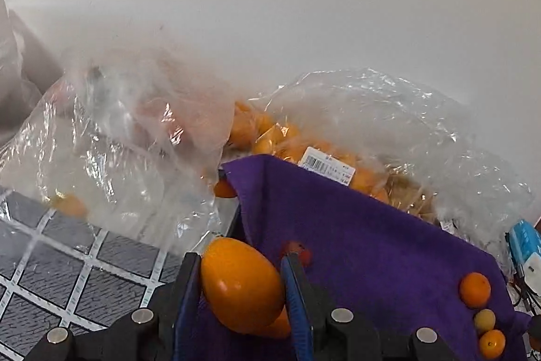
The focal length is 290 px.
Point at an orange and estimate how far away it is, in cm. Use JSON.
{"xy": [241, 286], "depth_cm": 9.8}
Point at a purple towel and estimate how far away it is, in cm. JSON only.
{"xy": [384, 265], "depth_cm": 23.6}
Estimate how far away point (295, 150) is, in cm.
29.7
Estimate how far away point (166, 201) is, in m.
0.20
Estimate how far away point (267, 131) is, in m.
0.30
